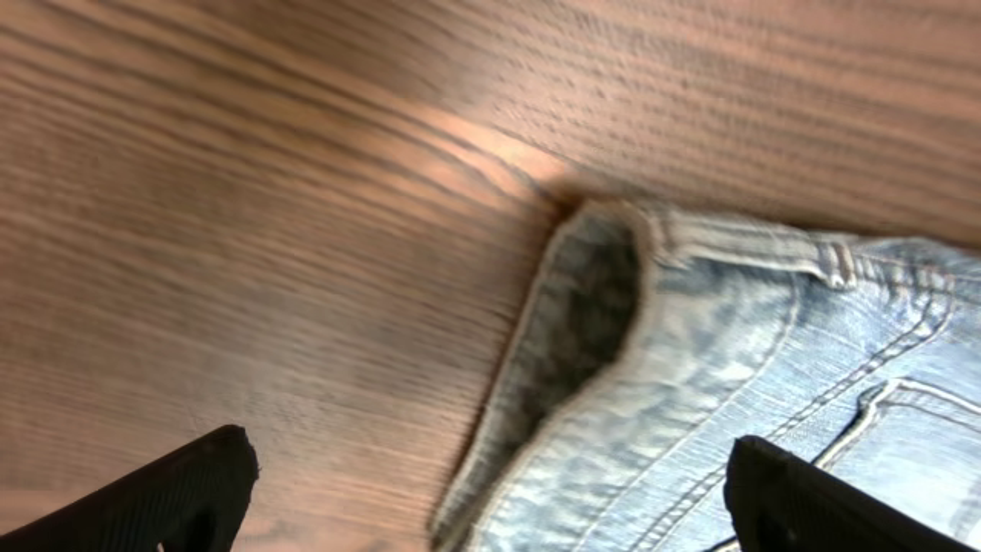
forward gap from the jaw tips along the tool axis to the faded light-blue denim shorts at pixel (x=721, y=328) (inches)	3.5
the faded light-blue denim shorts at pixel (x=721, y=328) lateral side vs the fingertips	right
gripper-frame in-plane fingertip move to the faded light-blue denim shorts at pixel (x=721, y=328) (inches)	right: 3.4; down: 1.1
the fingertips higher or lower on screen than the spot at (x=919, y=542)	higher
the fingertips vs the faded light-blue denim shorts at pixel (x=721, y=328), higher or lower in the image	lower
